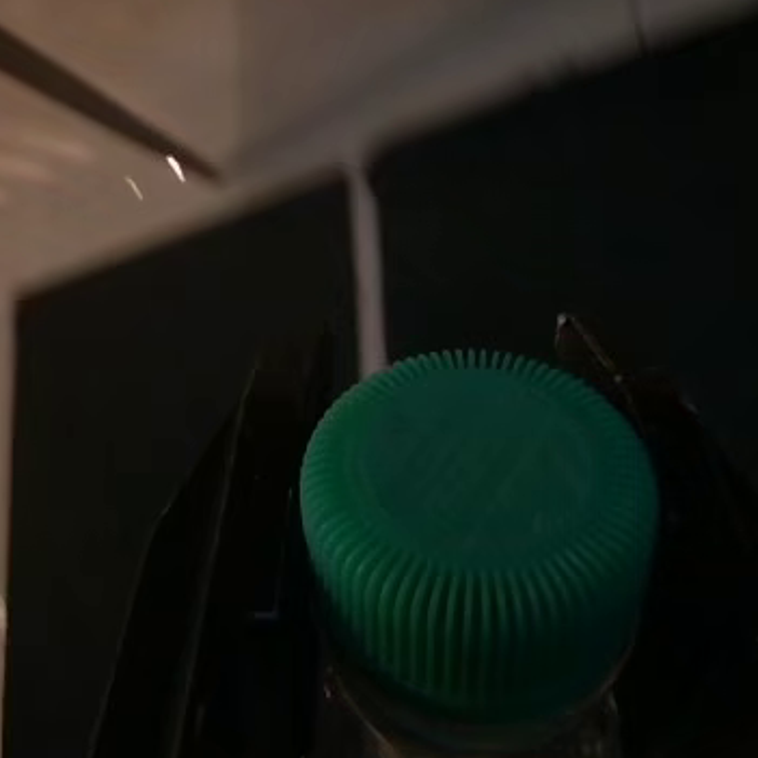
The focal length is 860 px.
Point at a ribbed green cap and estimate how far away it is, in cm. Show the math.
Position in the image: (482, 493)
Endpoints: (479, 353), (479, 722)
Size in the image = 722 - 353 = 369 px
True size ≈ 3.0 cm
Distance = focal length × true size / size in the image = 860 × 3.0 / 369 = 7.0 cm
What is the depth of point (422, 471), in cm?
6.8
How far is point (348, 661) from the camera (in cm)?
6.5
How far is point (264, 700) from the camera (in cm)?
6.6
